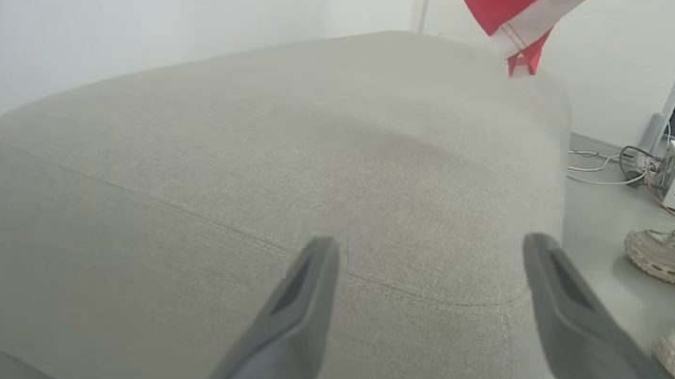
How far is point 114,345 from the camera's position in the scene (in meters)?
0.416

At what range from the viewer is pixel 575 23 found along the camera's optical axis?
1309 mm

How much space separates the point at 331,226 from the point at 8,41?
49.8cm

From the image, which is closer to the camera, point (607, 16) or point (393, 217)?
point (393, 217)

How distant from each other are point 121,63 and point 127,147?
0.397m

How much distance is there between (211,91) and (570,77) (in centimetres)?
124.4

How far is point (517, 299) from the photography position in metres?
0.315

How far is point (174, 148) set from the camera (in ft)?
1.386

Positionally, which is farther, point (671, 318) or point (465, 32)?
point (465, 32)

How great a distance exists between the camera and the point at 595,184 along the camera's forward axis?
1.257 meters

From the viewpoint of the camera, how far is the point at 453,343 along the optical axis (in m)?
0.302

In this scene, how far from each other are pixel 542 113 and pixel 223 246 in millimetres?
541

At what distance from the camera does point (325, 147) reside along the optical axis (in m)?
0.438

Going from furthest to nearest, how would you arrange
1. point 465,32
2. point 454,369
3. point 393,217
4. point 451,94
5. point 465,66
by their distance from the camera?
point 465,32 → point 465,66 → point 451,94 → point 393,217 → point 454,369

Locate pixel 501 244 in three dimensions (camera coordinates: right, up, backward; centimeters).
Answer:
(13.0, -4.4, -34.6)

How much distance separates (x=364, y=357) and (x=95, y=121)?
1.053 ft

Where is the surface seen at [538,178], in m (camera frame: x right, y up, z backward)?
(0.216, 0.013, -0.466)

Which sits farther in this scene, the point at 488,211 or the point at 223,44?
the point at 223,44

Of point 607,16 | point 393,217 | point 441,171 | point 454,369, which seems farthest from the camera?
point 607,16

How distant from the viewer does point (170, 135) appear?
1.439ft

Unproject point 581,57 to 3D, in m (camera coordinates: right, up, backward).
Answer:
(0.763, 0.423, -1.340)

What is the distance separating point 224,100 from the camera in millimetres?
512

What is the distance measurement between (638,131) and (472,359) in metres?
1.386
